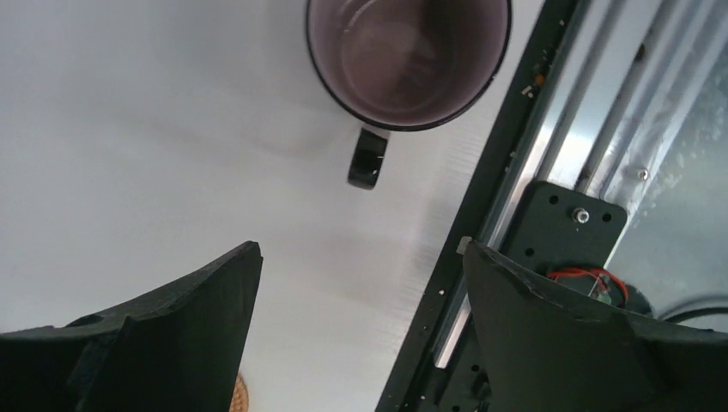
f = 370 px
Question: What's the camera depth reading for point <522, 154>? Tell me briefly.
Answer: I'd say 252 mm.

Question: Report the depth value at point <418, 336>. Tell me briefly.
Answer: 287 mm.

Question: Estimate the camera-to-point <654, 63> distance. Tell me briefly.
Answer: It's 233 mm away.

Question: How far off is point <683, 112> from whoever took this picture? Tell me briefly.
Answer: Point <683, 112> sits about 238 mm away.

